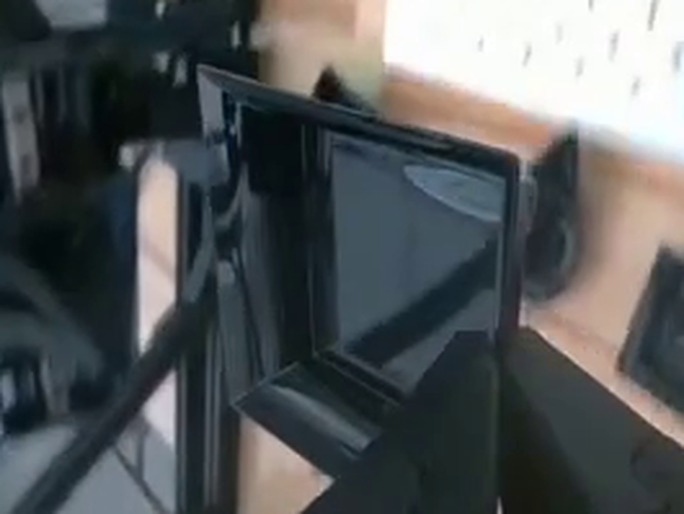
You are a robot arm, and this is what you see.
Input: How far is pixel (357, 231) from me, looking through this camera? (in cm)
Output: 14.1
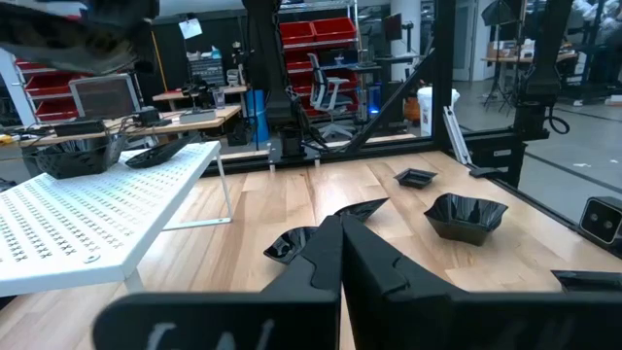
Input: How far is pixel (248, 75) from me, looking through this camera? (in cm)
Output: 361.0
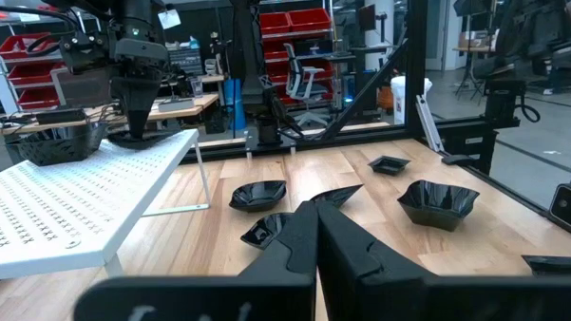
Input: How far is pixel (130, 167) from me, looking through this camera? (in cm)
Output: 33.7
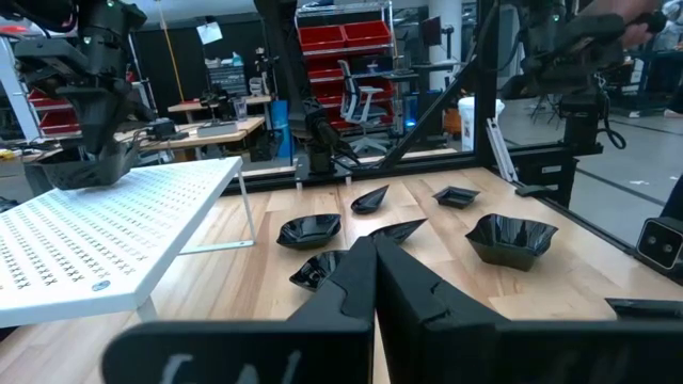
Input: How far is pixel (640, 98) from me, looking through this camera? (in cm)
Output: 381.3
